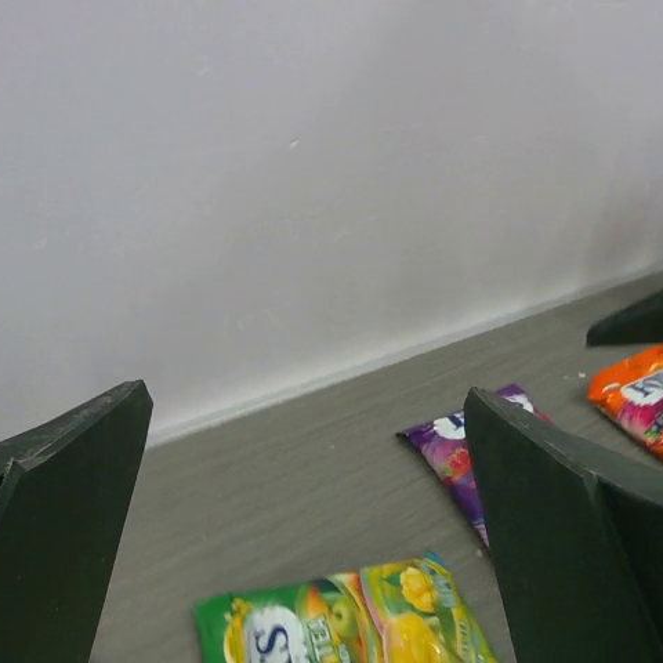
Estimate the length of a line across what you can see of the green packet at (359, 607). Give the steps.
Actual size ≈ 16.8 cm
Opposite edges: (195, 607), (467, 607)
Size in the image = 467 − 195 = 272 px
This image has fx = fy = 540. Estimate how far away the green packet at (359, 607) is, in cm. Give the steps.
Depth = focal length × actual size / size in the image = 540 × 16.8 / 272 = 33.4 cm
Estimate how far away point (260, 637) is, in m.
0.314
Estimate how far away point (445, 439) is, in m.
0.445
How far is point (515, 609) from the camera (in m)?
0.112
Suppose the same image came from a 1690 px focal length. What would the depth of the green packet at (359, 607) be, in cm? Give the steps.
Depth = focal length × actual size / size in the image = 1690 × 16.8 / 272 = 104.4 cm
